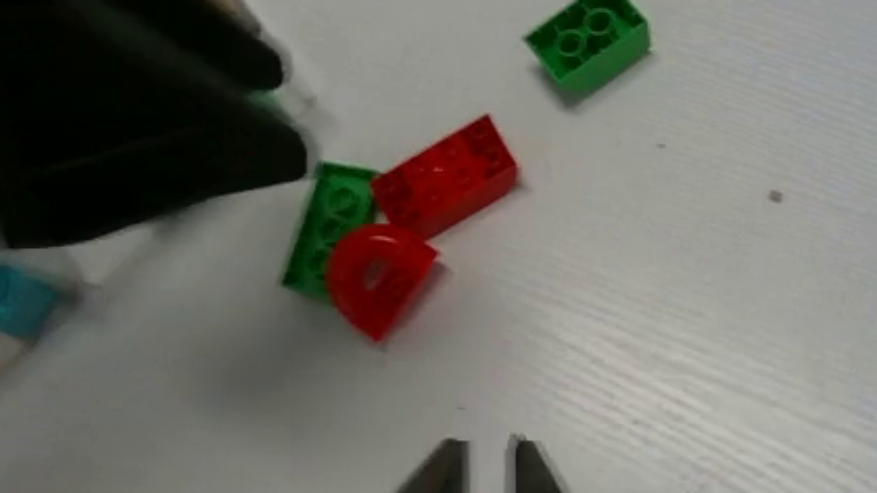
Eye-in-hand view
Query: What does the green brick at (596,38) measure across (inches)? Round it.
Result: 2 inches
